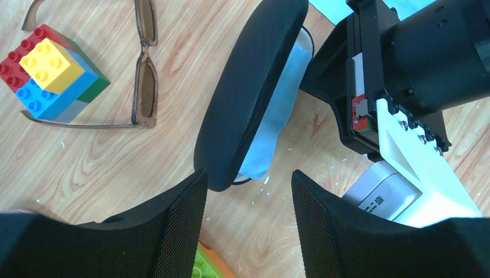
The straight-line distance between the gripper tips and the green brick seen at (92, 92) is 20 cm.
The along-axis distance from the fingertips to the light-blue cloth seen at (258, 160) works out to 6 cm.
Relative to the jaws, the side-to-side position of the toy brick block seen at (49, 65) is 17 cm left.
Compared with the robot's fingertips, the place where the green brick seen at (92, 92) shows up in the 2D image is higher.
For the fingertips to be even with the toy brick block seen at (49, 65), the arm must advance 9 cm.
